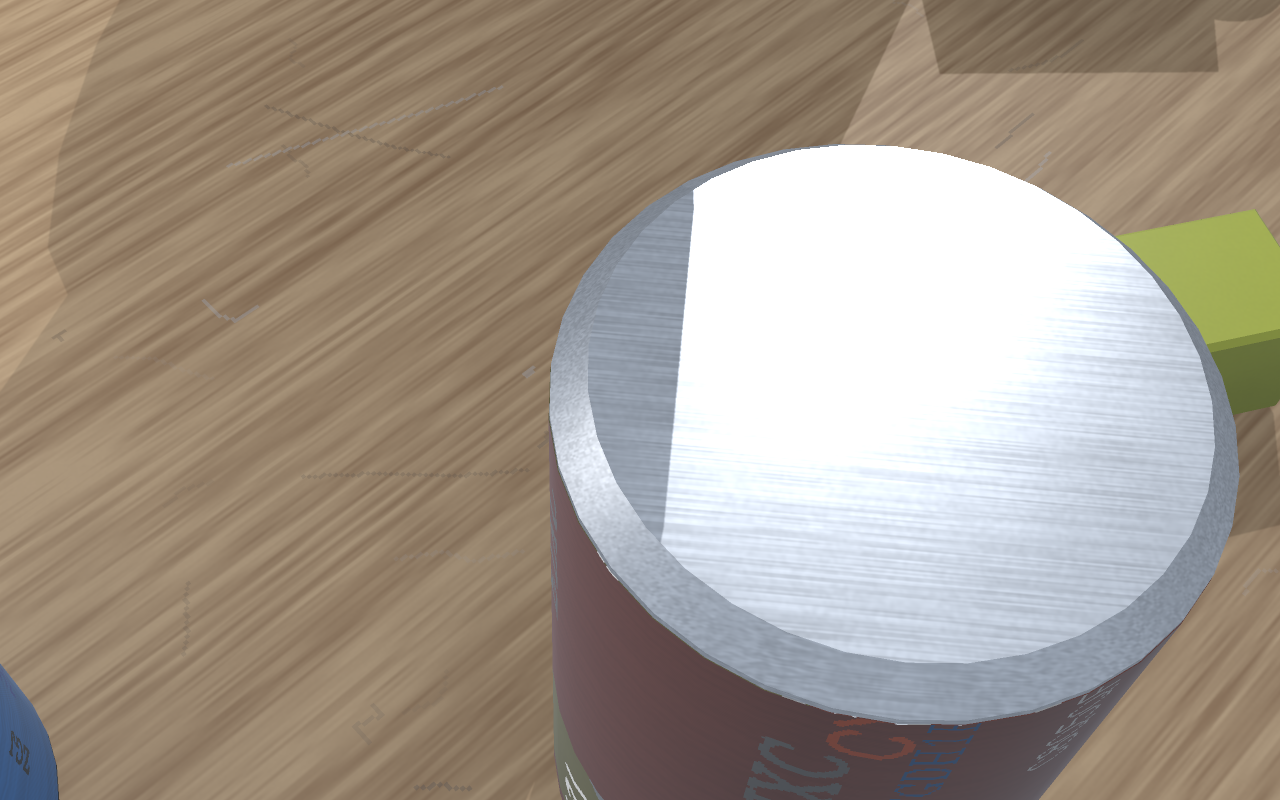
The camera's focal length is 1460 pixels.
1. Which of these two is further from the camera: the can at pixel x=868, y=485, point x=378, y=439?
1. the can at pixel x=868, y=485 2. point x=378, y=439
2
2. If I'm looking through this camera, how far away is point x=797, y=232?
1. 6.5 inches 2. 4.4 inches 3. 9.5 inches
1
3. Looking at this photo, what's the depth of point x=752, y=449?
1. 9.9 inches 2. 2.0 inches 3. 3.4 inches 4. 5.8 inches
4
4. Give the depth of point x=655, y=773 relative to the camera.
1. 13.3 inches 2. 25.9 inches 3. 3.5 inches 4. 6.8 inches
4
5. How far is point x=961, y=799 from me, looking through this camera?
1. 6.2 inches 2. 3.5 inches
1
6. distance camera point x=742, y=269
1. 1.7 inches 2. 6.3 inches 3. 12.1 inches 4. 3.3 inches
2
